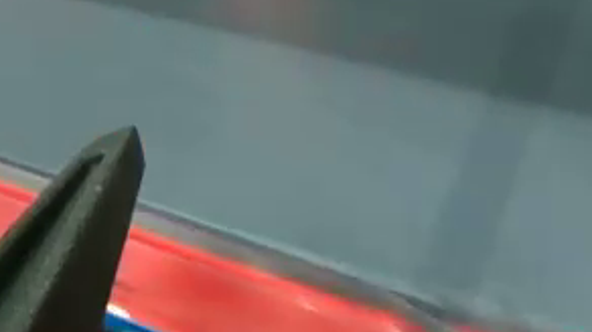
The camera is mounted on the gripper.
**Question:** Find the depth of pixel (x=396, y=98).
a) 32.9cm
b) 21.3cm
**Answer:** a)

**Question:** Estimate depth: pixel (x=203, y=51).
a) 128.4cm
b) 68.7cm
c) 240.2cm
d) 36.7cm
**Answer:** d)

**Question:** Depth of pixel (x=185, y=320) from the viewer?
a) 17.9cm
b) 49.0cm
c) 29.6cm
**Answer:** c)

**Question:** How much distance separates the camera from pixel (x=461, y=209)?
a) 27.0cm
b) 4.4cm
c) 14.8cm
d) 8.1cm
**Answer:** a)

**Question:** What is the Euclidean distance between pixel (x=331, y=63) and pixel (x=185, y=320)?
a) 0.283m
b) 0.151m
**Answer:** b)

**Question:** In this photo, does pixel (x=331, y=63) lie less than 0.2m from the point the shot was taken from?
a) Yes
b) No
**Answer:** b)

